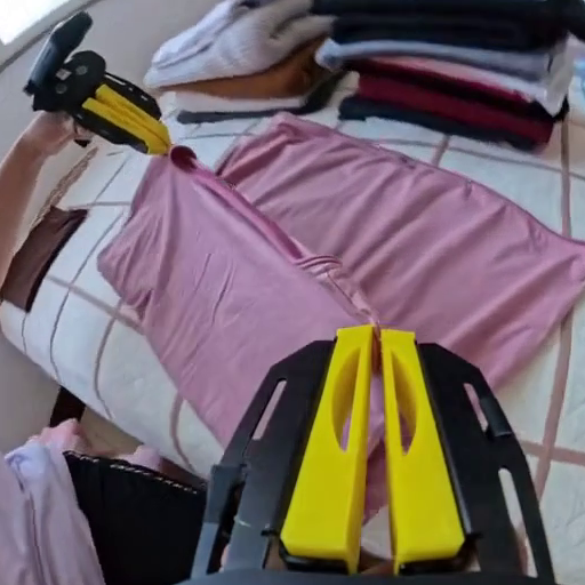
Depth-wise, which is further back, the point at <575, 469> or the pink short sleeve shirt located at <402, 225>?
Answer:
The pink short sleeve shirt located at <402, 225> is further away.
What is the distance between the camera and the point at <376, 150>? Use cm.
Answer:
Roughly 45.0 cm.
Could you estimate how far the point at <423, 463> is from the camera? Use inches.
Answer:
Looks like 2.5 in.
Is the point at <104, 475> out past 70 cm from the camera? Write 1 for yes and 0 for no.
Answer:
0
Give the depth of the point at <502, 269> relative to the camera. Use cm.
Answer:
Somewhere near 28.9 cm.
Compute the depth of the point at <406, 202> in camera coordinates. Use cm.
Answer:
37.6 cm or so.
